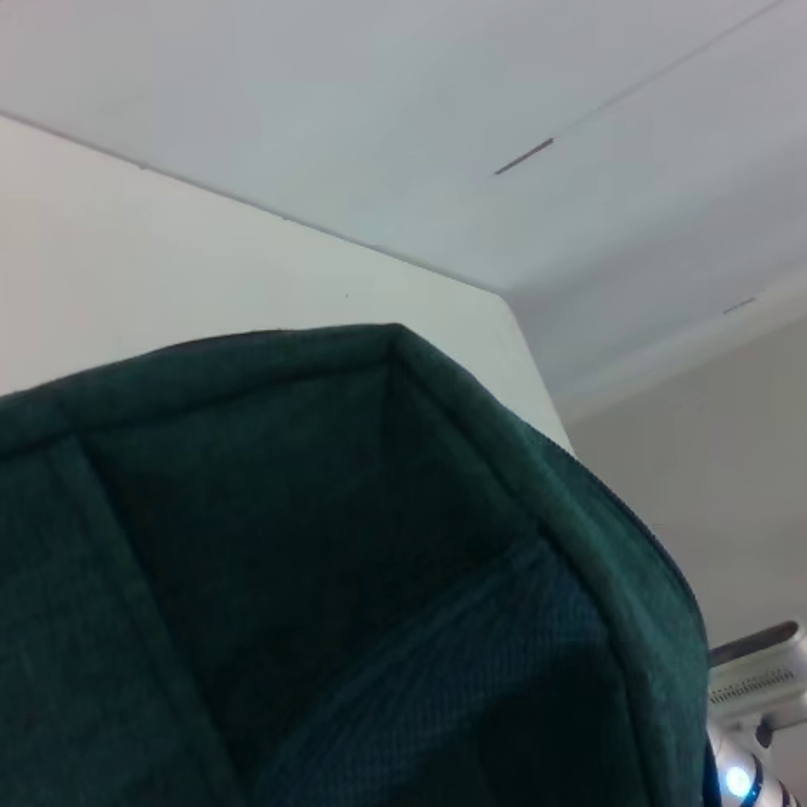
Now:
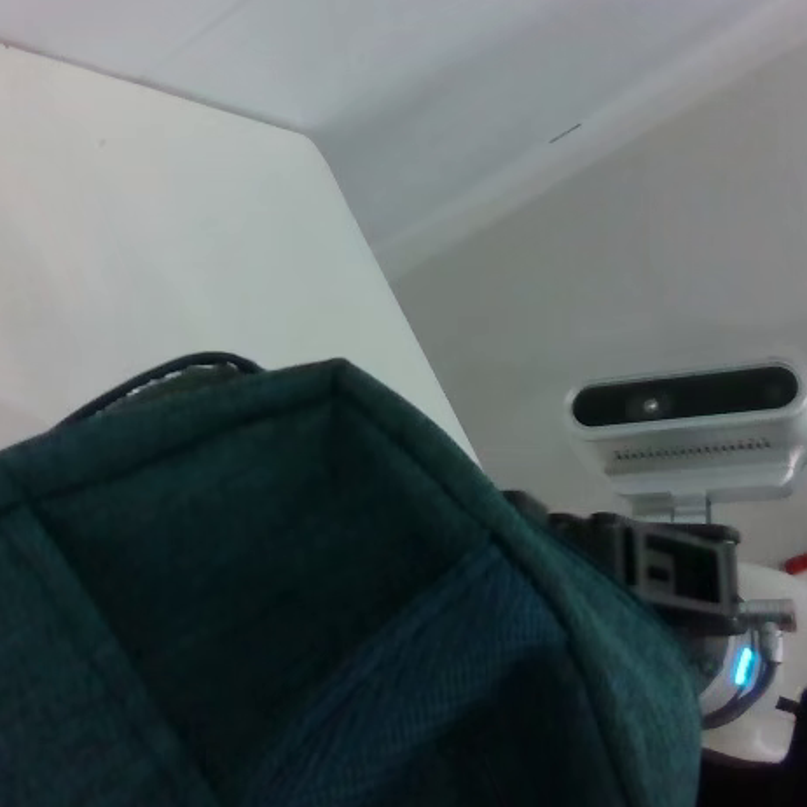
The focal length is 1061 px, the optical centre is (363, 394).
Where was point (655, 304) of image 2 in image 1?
out of view
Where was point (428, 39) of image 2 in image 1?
[620, 220]
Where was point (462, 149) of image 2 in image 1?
[640, 313]
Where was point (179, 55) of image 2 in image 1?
[411, 228]
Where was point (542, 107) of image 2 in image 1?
[719, 280]
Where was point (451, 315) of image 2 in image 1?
[617, 467]
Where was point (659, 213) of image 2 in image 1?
out of view
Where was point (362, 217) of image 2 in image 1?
[541, 369]
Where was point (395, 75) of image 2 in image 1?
[587, 249]
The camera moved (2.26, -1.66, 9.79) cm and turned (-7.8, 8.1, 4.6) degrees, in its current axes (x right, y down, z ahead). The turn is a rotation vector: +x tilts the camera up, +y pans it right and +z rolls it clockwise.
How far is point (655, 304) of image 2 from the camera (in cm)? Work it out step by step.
Same point in image 1: out of view, so can't triangulate
Depth by eye: about 151.0 cm
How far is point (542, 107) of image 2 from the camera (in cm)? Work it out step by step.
Same point in image 1: (719, 280)
Lens distortion: small
With the camera's turn undone = (719, 280) rotated by (7.8, -8.1, -4.6) degrees = (550, 115)
Parallax in x = 550 - 542 = 8 px, too small to triangulate
Depth by eye: about 108.6 cm
